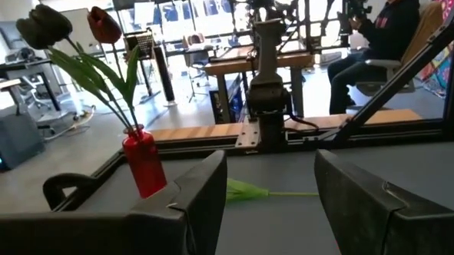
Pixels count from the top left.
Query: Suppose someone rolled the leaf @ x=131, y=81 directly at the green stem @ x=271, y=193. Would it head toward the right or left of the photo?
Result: right
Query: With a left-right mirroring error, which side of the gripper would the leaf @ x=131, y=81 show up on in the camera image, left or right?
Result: right
